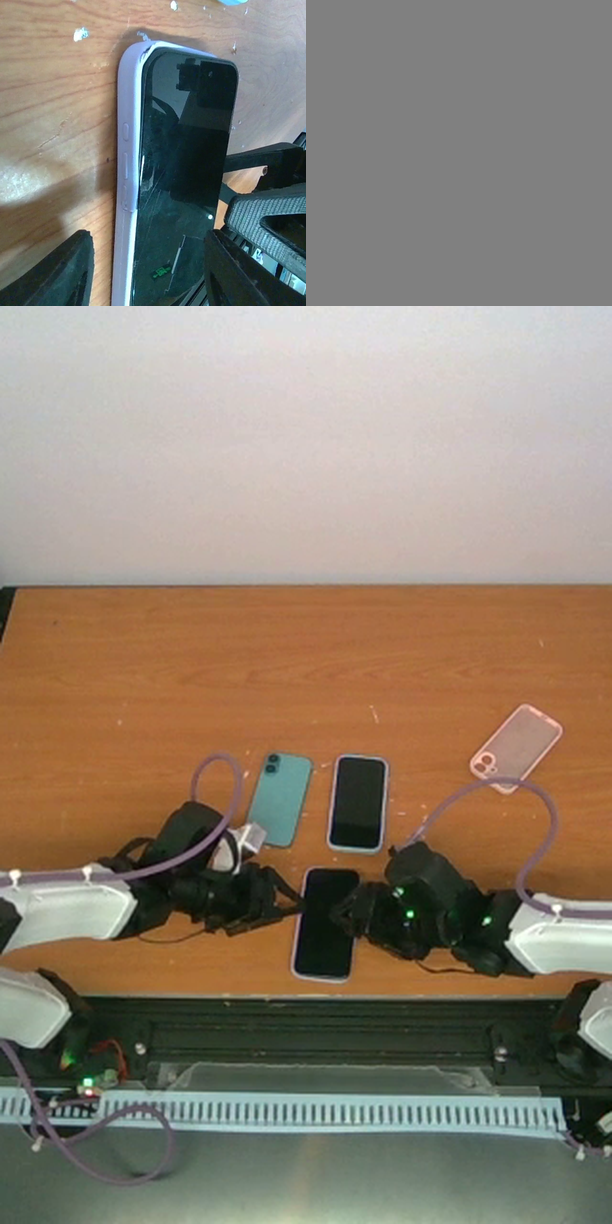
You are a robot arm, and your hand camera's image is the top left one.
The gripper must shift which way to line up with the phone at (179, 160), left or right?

Right.

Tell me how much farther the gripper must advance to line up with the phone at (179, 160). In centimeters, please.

3.3 centimeters.

